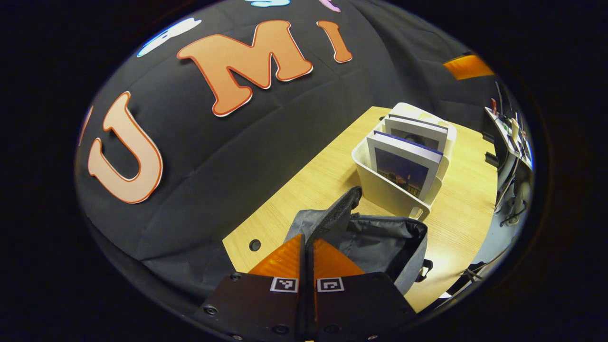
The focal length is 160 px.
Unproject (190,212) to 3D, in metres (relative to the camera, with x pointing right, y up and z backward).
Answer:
(-0.376, -0.145, -0.389)

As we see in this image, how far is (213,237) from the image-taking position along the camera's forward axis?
500mm

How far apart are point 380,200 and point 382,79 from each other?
33.51 inches

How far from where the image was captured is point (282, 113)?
1.490ft

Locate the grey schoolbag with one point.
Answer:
(380, 237)

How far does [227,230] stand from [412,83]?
1343mm

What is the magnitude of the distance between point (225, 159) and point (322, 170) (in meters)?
0.372

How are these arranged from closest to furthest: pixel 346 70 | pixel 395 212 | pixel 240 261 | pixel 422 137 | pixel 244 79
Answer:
pixel 422 137
pixel 244 79
pixel 395 212
pixel 240 261
pixel 346 70

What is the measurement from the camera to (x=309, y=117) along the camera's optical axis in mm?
538

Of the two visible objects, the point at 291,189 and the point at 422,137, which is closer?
the point at 422,137

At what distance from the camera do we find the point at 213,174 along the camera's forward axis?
398 millimetres

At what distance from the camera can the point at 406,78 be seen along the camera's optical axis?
0.547 meters

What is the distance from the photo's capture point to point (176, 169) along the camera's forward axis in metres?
0.309

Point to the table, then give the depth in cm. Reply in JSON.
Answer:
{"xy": [308, 180], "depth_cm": 60.5}

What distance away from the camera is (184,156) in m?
0.310

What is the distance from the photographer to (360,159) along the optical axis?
1.203ft

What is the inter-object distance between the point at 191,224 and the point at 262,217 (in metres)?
0.287

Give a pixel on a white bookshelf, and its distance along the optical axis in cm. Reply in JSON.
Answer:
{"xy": [384, 190], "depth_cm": 32.2}

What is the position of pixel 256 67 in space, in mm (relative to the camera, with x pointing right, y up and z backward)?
(-130, 340, -309)

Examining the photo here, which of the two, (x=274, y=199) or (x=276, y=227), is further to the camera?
(x=274, y=199)
